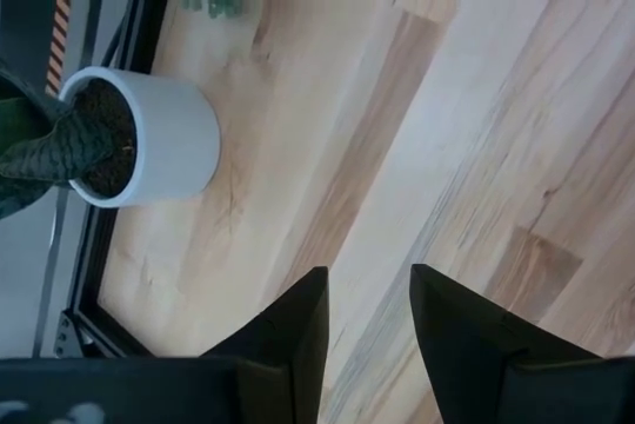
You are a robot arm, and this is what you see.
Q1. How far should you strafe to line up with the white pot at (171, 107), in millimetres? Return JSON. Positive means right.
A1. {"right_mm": -127}

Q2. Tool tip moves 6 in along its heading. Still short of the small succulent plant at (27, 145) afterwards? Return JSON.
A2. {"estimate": false}

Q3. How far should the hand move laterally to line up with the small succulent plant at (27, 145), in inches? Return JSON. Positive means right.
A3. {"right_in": -6.6}

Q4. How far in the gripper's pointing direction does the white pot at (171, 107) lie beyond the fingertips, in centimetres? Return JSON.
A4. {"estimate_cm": 18.6}

